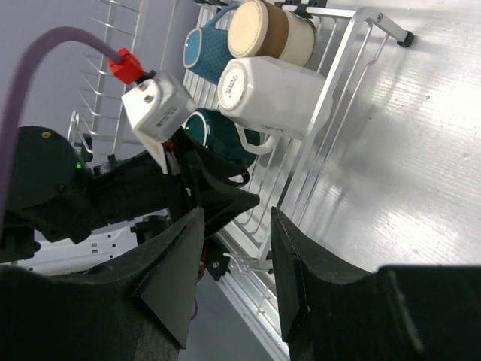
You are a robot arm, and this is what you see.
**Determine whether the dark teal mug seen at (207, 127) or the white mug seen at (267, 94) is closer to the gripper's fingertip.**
The white mug

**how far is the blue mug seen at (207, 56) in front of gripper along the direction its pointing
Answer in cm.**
27.2 cm

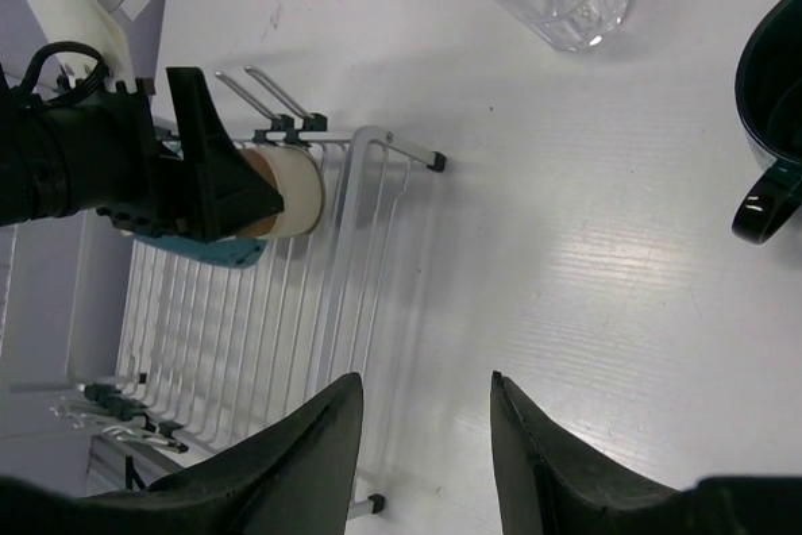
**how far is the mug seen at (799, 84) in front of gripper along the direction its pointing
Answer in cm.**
20.9 cm

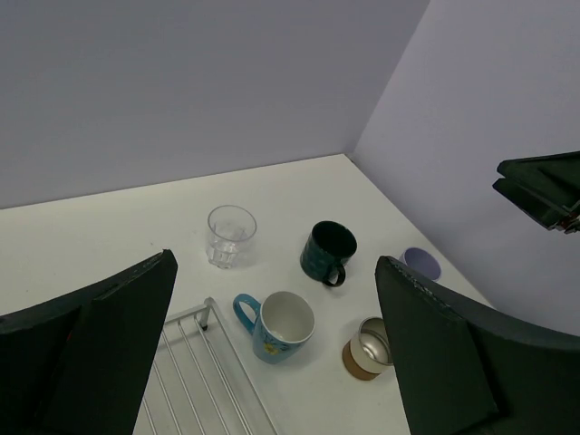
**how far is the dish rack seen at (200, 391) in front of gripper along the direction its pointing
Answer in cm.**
4.4 cm

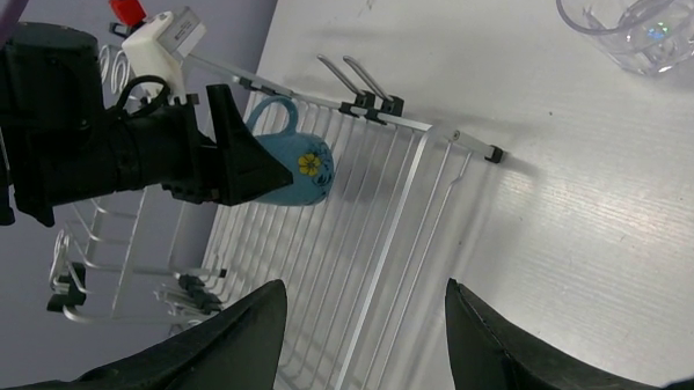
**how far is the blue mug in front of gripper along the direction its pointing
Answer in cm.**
28.0 cm

